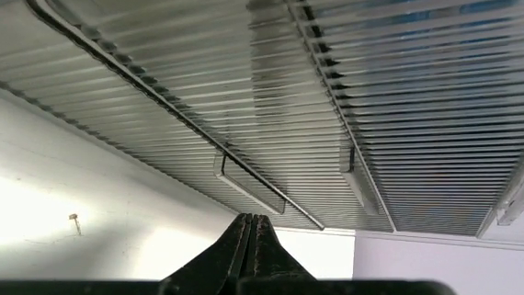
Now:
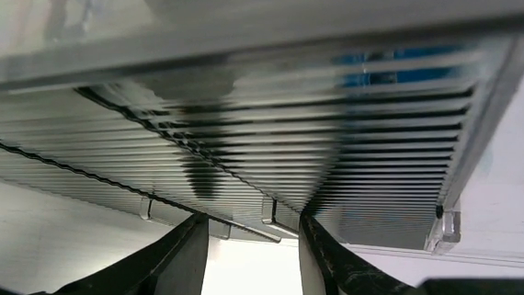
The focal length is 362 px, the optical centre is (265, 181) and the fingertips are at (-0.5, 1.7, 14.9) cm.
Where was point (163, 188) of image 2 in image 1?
[236, 130]
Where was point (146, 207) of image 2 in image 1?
[220, 163]
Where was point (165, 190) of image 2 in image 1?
[238, 134]
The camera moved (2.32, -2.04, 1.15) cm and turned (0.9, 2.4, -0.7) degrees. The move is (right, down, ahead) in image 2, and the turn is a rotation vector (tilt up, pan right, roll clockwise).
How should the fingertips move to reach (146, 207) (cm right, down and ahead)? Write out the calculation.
In image 1: (220, 163)
Lens distortion: small
Corrected for the turn = (220, 163) rotated by (-0.9, -2.4, 0.7) degrees = (205, 168)
Disparity in x = 205 - 146 = 59 px
Pixels from centre = 205 - 265 = -60 px
Depth = (focal length × move right - pixels from centre × move ahead) / disparity = (362 × 2.32 - (-60) × 1.15) / 59 = (839.84 - (-69)) / 59 = 908.84 / 59 = 15.4 cm
Right of the camera = (x - centre x) × depth / focal length = (146 - 265) × 15.4 / 362 = -5.1 cm
Down from the camera = (y - centre y) × depth / focal length = (207 - 181) × 15.4 / 362 = 1.1 cm
From the fingertips = (right, down, depth) - fingertips = (-5.1, 1.1, 15.4) - (-0.5, 1.7, 14.9) = (-4.6, -0.6, 0.5) cm
If I closed now, would that point be between the fingertips? maybe
